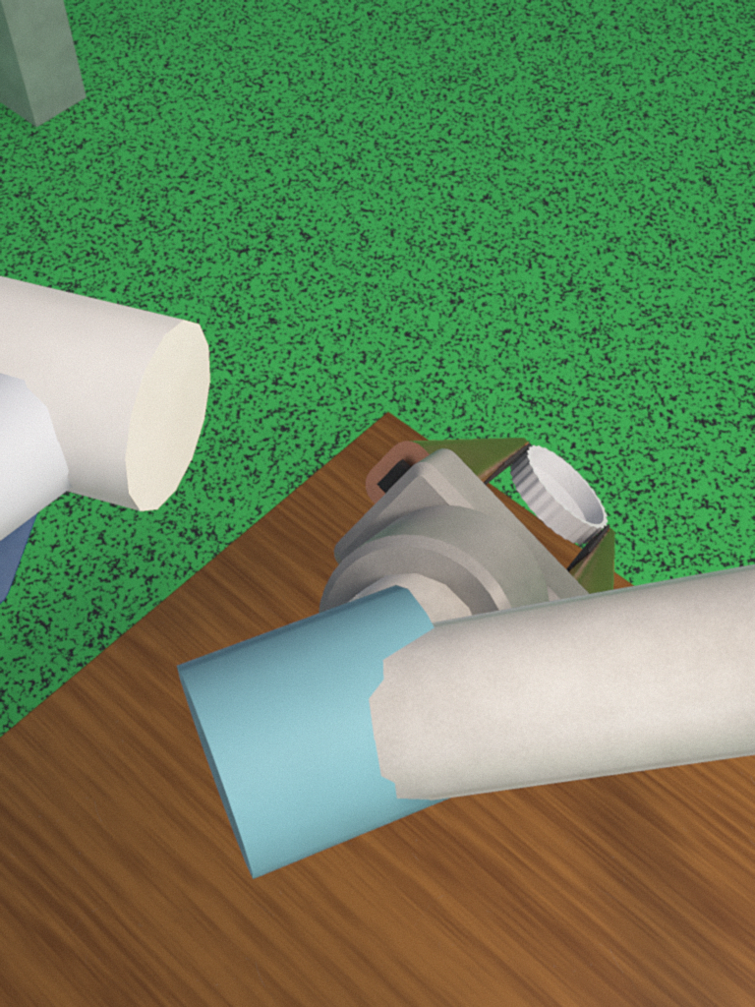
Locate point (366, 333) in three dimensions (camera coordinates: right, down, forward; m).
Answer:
(-0.020, -0.306, 2.318)

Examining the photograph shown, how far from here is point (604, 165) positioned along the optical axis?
2.58m

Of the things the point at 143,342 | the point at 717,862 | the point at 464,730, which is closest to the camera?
the point at 464,730

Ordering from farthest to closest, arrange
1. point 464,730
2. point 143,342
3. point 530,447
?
point 530,447 → point 143,342 → point 464,730

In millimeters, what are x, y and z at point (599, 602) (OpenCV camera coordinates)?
(55, 25, 320)

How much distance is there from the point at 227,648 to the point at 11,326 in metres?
0.17

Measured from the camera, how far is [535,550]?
457 millimetres

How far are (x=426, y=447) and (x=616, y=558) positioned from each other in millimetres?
1589

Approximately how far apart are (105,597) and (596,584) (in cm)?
157.9

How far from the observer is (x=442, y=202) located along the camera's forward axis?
8.266ft

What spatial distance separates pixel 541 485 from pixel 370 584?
7.05 inches

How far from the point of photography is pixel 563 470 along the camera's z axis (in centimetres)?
61.3

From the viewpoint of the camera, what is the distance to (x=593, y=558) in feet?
1.76

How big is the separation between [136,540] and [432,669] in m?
1.79

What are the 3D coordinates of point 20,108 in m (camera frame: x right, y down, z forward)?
(-0.742, -0.819, 2.666)

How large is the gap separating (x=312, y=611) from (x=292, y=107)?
2.00m

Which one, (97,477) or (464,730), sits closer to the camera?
(464,730)

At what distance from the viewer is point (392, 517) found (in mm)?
454

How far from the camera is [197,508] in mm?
2098

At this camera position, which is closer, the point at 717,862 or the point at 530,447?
the point at 530,447

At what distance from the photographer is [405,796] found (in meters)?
0.33

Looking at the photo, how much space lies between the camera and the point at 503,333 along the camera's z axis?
2.31m

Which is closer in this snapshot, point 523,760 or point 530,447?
point 523,760
